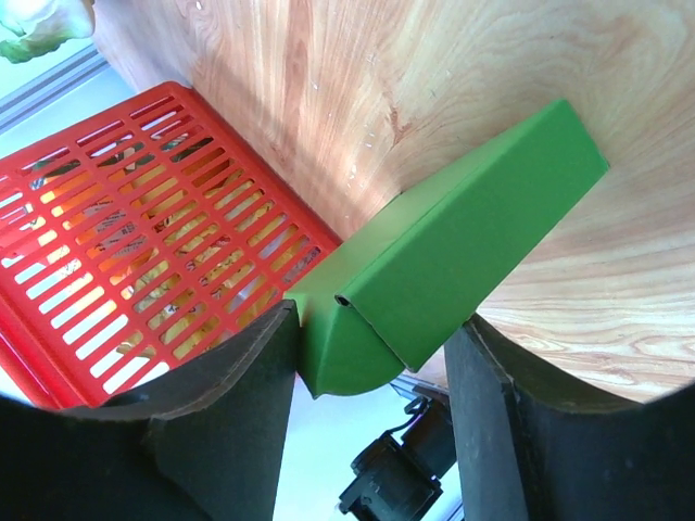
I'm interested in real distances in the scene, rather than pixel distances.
<question>How far would I have to move to get from the spot at (128, 304) to the spot at (529, 423) in a straight line? Answer in a sentence.</question>
<answer>distance from the spot at (128, 304) to the spot at (529, 423) is roughly 35.1 cm</answer>
<question>How far would I have to move to get from the spot at (433, 136) to the spot at (230, 411) in a straight line? Answer in a sentence.</question>
<answer>distance from the spot at (433, 136) to the spot at (230, 411) is roughly 13.9 cm</answer>
<question>How far would I have to move to get from the spot at (133, 305) to the spot at (330, 483) in a straight line? Answer in a sentence.</question>
<answer>distance from the spot at (133, 305) to the spot at (330, 483) is roughly 57.9 cm</answer>
<question>How much deeper does the spot at (433, 136) sit in the image than the spot at (529, 423)? Answer in a sentence.</question>
<answer>The front-to-back separation from the spot at (529, 423) back to the spot at (433, 136) is 12.0 cm.</answer>
<question>camera to the spot at (451, 207) distance pls
Answer in a sentence.</question>
<answer>The spot at (451, 207) lies at roughly 11.6 cm from the camera.</answer>
